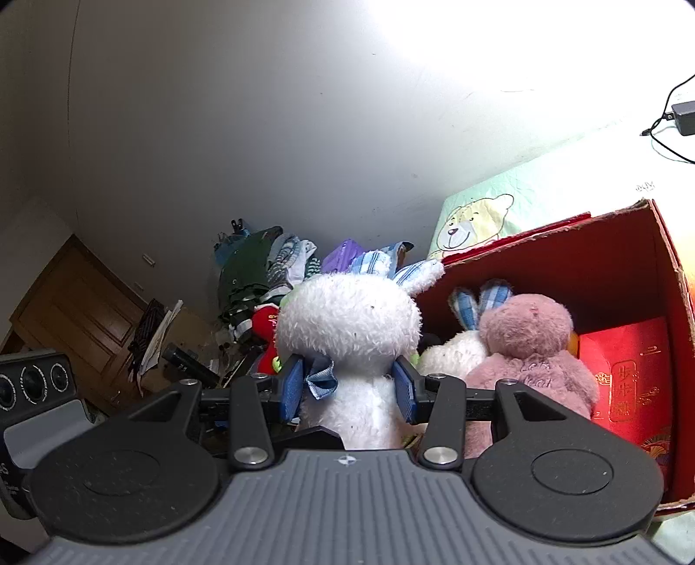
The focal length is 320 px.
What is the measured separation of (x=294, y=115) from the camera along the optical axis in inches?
24.55

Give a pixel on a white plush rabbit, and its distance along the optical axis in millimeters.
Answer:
[348, 321], 126 millimeters

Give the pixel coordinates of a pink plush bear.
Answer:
[530, 347]

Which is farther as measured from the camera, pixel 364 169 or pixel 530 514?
pixel 364 169

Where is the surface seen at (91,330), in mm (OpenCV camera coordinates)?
(-1888, 360, 1801)

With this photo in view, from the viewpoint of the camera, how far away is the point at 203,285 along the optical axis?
143.8 centimetres

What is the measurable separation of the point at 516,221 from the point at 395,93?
312mm

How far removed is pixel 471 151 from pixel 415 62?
0.642 ft

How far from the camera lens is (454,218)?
560 millimetres

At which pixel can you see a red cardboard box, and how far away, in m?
(608, 265), 0.186 m

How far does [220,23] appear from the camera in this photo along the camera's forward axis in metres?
0.479

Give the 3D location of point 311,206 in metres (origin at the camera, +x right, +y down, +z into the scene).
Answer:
(-0.096, -0.192, 0.813)

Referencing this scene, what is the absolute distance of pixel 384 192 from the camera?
0.699 m

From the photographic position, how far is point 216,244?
43.46 inches

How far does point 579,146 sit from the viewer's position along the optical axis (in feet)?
1.351

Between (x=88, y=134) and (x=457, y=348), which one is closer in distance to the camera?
(x=457, y=348)

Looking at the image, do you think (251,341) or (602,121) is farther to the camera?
(251,341)

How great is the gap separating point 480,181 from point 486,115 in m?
0.141

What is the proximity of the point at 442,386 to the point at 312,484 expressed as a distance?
0.175 feet

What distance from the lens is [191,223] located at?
1.079m
